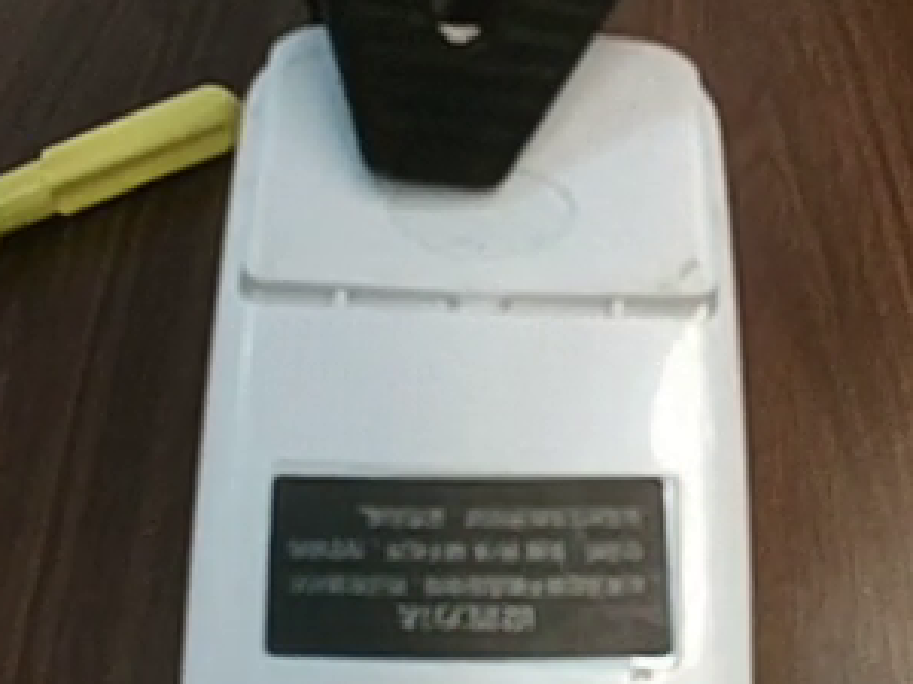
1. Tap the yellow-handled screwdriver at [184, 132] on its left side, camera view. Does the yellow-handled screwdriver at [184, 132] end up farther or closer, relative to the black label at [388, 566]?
Closer.
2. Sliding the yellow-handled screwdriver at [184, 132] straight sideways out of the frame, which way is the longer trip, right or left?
Right.
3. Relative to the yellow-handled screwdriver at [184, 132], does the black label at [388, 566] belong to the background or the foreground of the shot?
The foreground.
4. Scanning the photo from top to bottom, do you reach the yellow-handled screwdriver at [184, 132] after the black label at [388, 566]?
No.
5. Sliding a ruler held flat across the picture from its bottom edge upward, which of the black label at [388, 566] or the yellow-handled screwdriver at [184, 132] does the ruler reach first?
The black label.
